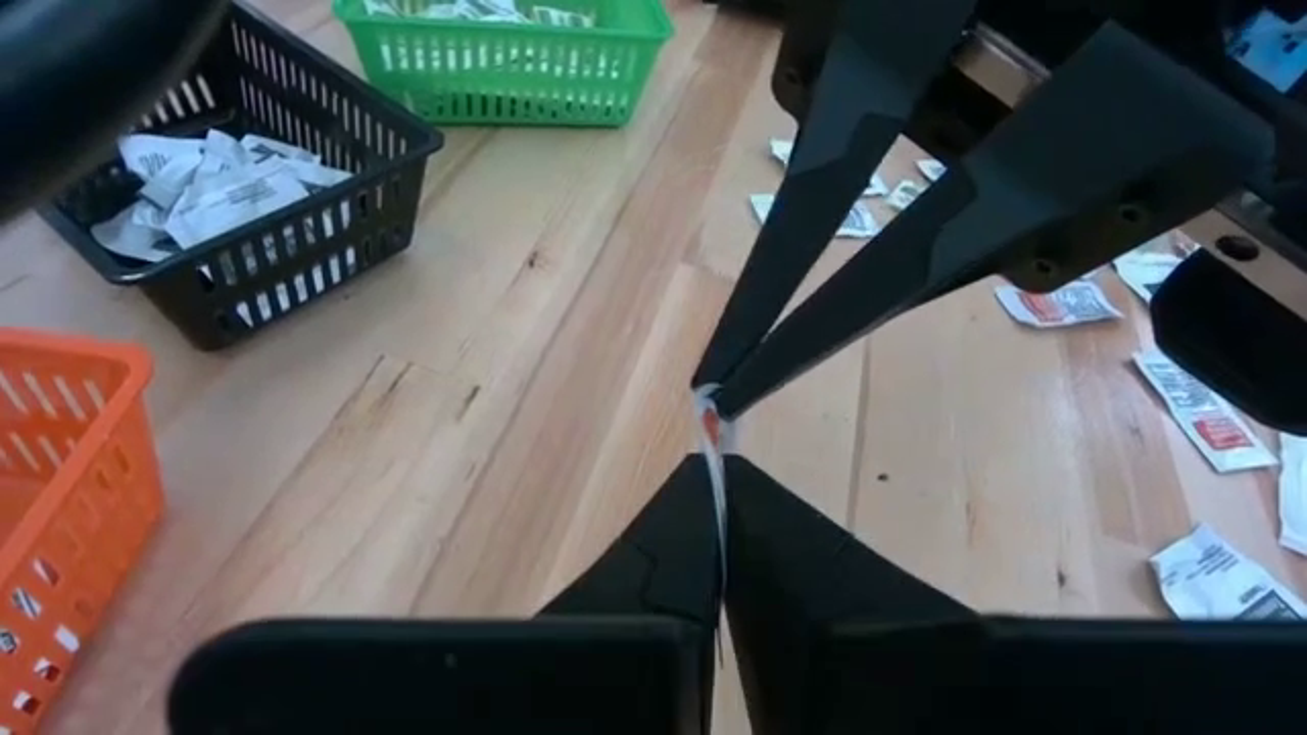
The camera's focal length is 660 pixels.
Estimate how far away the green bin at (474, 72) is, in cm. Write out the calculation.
Actual size: about 13.7 cm
Edge pixels: (362, 63), (654, 63)
Size in pixels = 654 - 362 = 292 px
Depth = focal length * actual size / size in pixels = 660 * 13.7 / 292 = 31.0 cm
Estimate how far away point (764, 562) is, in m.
0.074
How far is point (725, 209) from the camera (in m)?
0.332
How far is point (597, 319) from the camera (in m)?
0.270
